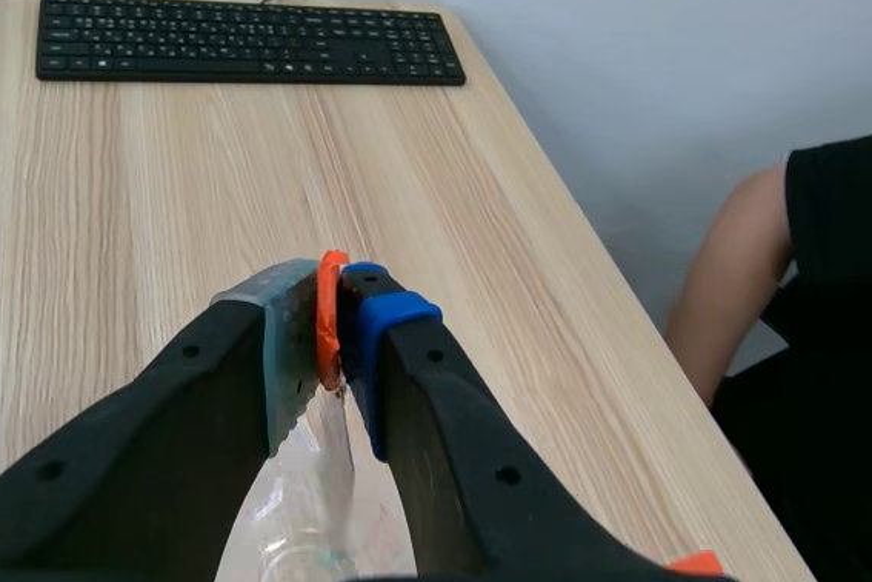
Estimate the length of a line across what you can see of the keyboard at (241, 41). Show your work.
Physical size ~ 40.8 cm
Endpoints: (39, 36), (452, 47)
Apparent size = sqrt((452 - 39)**2 + (47 - 36)**2) = 413 px
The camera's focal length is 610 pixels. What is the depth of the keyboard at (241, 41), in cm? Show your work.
Distance from the camera = focal length * physical size / apparent size = 610 * 40.8 / 413 = 60.3 cm
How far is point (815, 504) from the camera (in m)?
0.534
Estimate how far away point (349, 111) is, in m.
0.587
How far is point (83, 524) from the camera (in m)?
0.058
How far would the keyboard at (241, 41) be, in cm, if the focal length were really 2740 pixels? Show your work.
Distance from the camera = focal length * physical size / apparent size = 2740 * 40.8 / 413 = 270.7 cm
